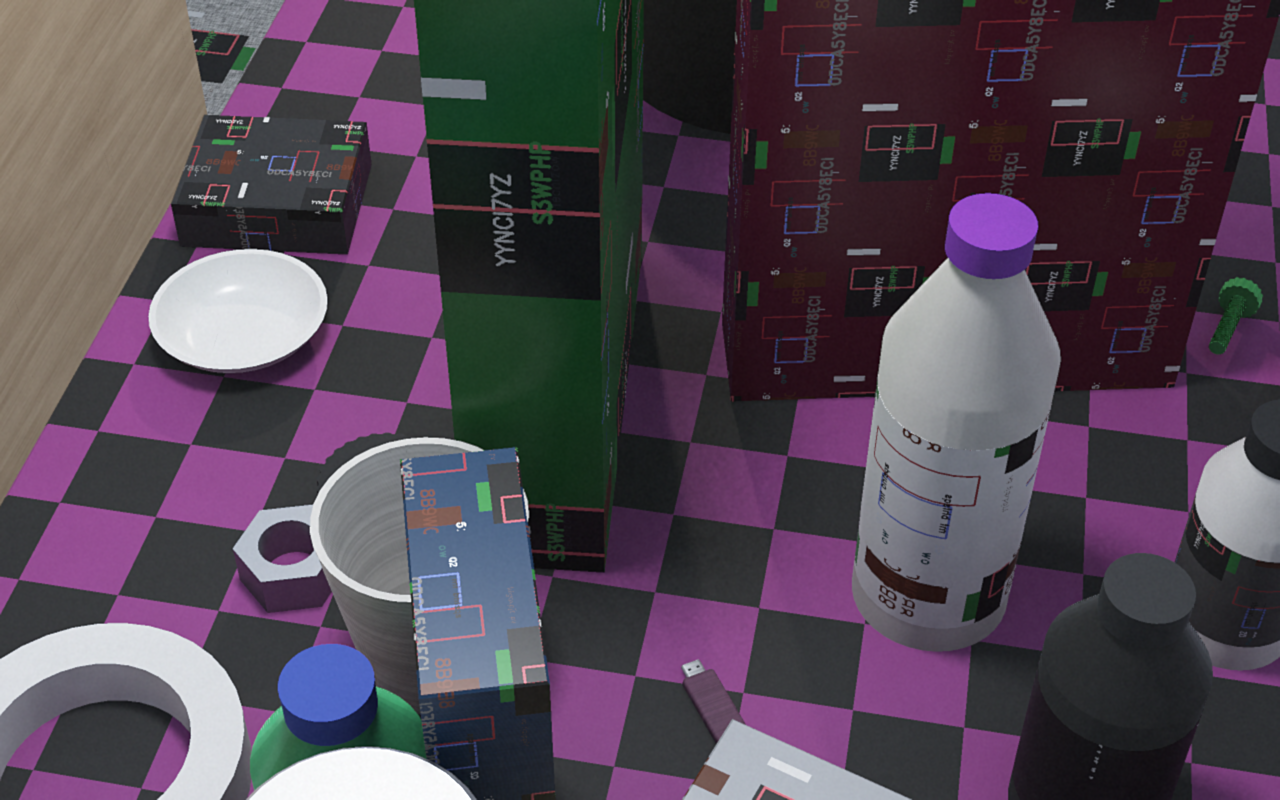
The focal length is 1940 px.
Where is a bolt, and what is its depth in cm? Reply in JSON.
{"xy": [1235, 307], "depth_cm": 90.5}
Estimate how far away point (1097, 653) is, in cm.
64.8
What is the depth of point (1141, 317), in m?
0.85
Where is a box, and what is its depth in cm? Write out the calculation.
Location: (478, 624)
Opposite edges: (414, 633), (540, 623)
Size in the image = sqrt((540 - 414)^2 + (633 - 623)^2) = 126 px
Actual size: about 3.7 cm
Distance from the camera = focal length * actual size / size in the image = 1940 * 3.7 / 126 = 57.0 cm
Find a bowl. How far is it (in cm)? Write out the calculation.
Location: (238, 310)
Opposite edges: (150, 326), (326, 296)
Size in the image = sqrt((326 - 150)^2 + (326 - 296)^2) = 179 px
Actual size: about 8.1 cm
Distance from the camera = focal length * actual size / size in the image = 1940 * 8.1 / 179 = 87.8 cm
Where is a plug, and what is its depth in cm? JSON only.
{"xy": [709, 698], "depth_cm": 75.7}
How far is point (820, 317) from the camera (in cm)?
84.4
